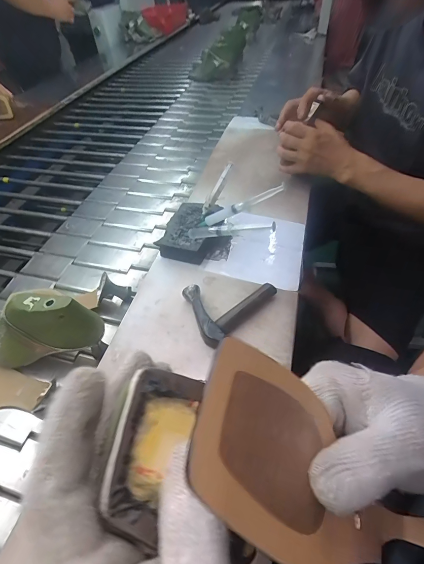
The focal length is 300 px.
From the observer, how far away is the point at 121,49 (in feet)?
6.424

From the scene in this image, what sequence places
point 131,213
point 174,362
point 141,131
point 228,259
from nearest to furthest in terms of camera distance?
point 174,362 → point 228,259 → point 131,213 → point 141,131

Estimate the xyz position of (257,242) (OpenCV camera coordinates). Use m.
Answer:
(0.083, -0.073, 0.558)

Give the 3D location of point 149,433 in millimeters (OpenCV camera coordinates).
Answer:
(-29, 71, 142)

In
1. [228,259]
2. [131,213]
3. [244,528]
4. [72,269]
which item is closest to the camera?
[244,528]

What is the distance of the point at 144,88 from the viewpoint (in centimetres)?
142.4

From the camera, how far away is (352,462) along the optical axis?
0.151 metres

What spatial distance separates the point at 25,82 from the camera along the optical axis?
1.696m

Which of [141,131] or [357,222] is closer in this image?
[357,222]

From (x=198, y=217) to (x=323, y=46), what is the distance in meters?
1.910

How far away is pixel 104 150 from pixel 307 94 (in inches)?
26.17

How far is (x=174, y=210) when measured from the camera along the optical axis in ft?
2.371

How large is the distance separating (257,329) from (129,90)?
4.725 feet

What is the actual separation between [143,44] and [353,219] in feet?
6.318

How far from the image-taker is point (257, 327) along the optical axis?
428 millimetres

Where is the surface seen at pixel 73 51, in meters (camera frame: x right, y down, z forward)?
(-0.867, -1.446, 1.910)

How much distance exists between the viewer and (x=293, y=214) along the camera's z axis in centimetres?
61.4

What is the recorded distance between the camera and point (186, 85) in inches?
52.96

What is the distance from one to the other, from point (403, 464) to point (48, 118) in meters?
1.471

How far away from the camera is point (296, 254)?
0.531 metres

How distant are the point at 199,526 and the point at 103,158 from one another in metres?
1.017

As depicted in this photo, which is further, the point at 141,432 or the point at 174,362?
the point at 174,362

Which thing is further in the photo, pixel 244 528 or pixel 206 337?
pixel 206 337
